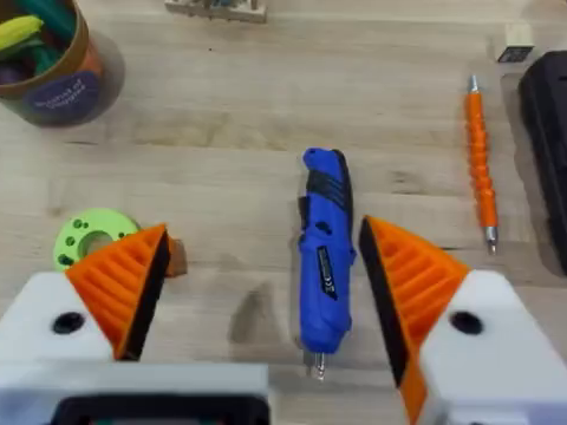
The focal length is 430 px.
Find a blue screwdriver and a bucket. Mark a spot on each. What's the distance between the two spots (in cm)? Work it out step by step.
Blue screwdriver: at (326, 204), depth ≈ 42.7 cm
Bucket: at (53, 98), depth ≈ 44.9 cm
Offset across the image ≈ 30.1 cm
Depth offset = 44.9 − 42.7 = 2.2 cm
Straight-line distance = √(offset across the image² + depth offset²) = √(30.1² + 2.2²) = 30.2 cm
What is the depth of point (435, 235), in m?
0.452
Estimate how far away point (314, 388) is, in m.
0.410
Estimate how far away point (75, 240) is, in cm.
44.3
